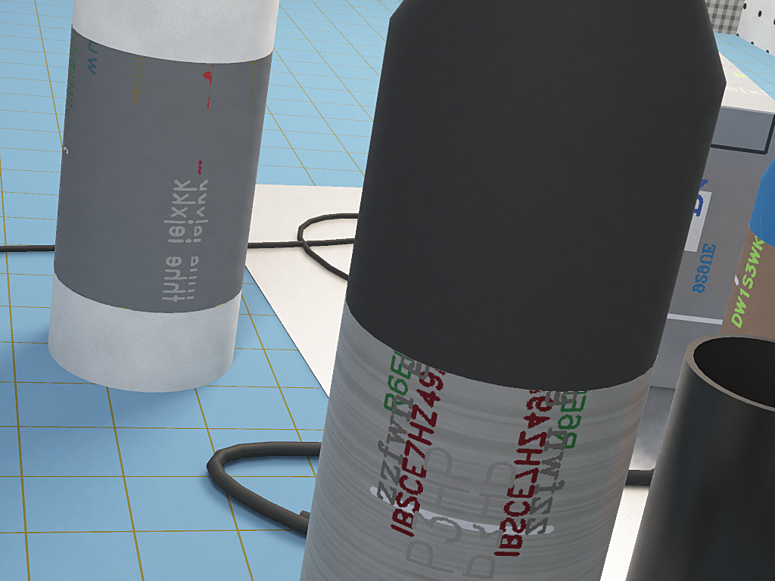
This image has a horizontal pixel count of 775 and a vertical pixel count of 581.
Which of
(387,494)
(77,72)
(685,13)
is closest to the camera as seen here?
(685,13)

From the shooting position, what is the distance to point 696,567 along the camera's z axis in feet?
1.712

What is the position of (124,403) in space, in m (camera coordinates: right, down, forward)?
(-0.117, 0.050, 0.649)

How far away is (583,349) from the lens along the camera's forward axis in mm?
365

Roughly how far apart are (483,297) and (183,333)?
0.320 meters

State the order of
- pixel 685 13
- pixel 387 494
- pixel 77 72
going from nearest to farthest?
pixel 685 13 → pixel 387 494 → pixel 77 72

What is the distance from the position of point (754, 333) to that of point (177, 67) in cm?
27.5

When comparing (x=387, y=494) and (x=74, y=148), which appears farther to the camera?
(x=74, y=148)

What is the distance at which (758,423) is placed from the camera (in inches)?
19.51

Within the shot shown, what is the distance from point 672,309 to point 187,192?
0.259 metres

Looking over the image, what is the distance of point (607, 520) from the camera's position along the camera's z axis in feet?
1.324

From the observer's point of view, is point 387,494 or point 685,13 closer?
point 685,13

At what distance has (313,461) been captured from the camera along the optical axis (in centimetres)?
62.8

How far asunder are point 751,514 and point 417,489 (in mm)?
175

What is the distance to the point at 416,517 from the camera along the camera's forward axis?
1.262ft

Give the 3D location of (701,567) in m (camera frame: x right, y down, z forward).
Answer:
(0.112, 0.099, 0.521)

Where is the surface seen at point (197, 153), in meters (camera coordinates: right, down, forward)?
(-0.081, -0.058, 0.622)

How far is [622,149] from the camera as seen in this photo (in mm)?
344

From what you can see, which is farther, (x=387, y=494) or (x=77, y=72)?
(x=77, y=72)

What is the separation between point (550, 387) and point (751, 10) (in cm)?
138.6

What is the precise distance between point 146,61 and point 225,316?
0.427 feet

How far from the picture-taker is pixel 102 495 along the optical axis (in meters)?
0.577

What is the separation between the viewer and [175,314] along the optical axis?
0.650 metres
